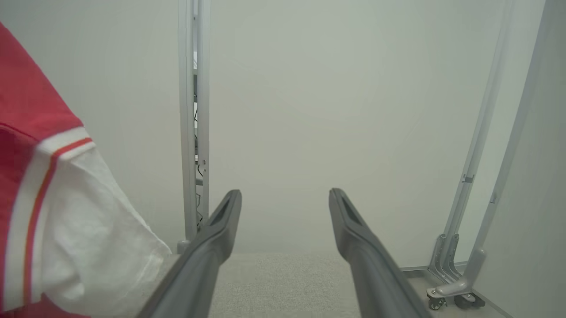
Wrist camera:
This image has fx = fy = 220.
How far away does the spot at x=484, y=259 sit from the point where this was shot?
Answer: 27.6 inches
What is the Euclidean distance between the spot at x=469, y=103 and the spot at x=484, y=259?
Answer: 20.9 inches
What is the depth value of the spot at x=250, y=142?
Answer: 25.3 inches
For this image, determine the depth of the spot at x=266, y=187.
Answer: 27.0 inches
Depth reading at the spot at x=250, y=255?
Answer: 17.1 inches
